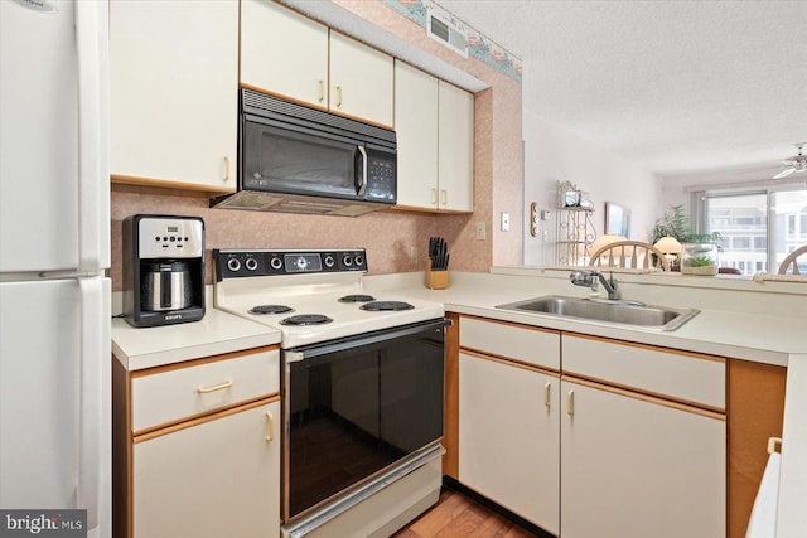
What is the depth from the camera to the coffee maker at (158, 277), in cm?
130.9
